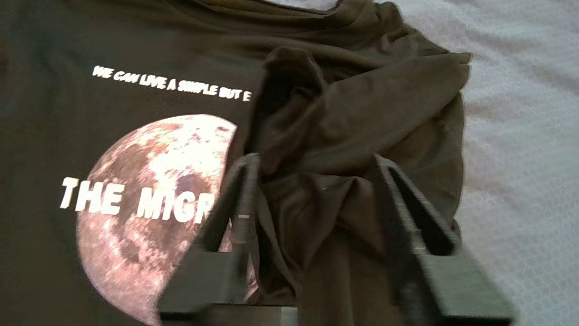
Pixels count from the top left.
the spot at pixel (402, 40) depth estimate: 10.0 inches
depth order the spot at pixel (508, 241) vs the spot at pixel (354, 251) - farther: the spot at pixel (508, 241)
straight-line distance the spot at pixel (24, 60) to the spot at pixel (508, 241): 14.9 inches
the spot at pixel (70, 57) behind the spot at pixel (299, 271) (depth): 1.7 inches
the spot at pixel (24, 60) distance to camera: 7.8 inches
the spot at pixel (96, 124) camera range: 7.8 inches
